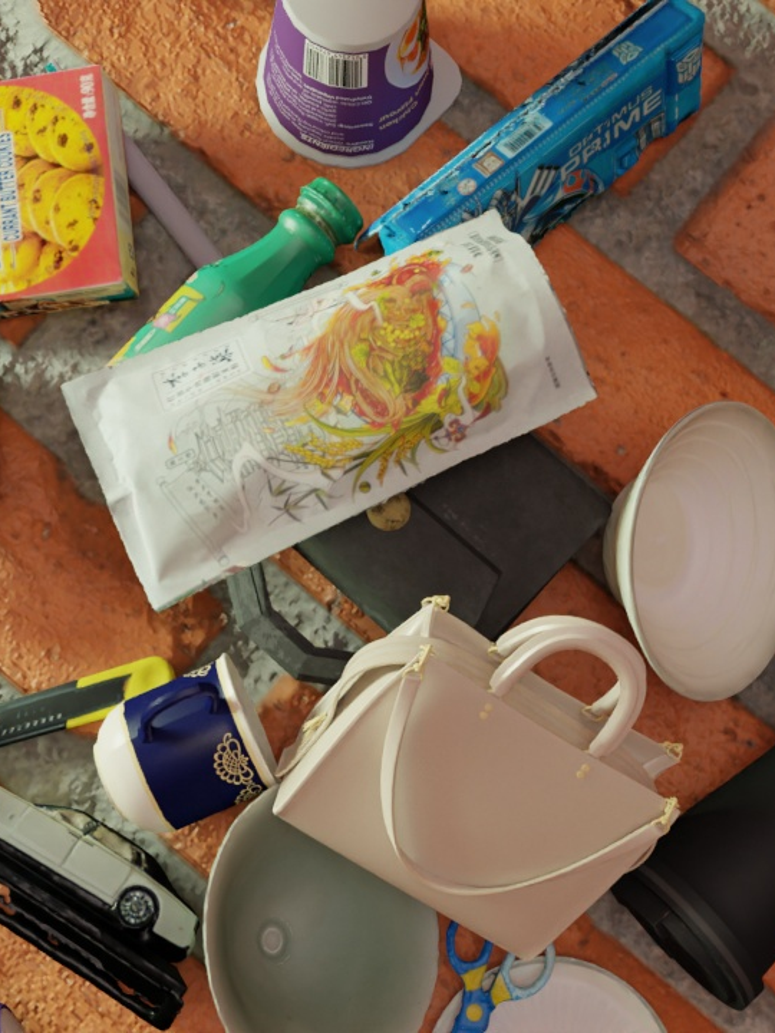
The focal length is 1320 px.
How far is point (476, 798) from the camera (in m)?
0.655
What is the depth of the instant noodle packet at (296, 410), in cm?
72.4
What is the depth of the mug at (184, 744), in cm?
75.4
